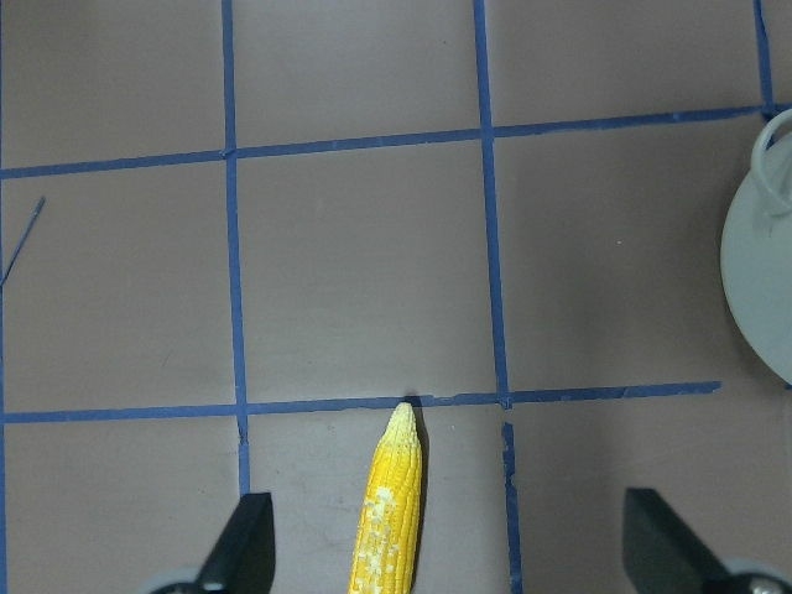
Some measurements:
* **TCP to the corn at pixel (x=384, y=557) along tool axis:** 11.4 inches.
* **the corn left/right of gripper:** Left.
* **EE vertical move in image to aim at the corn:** Down.
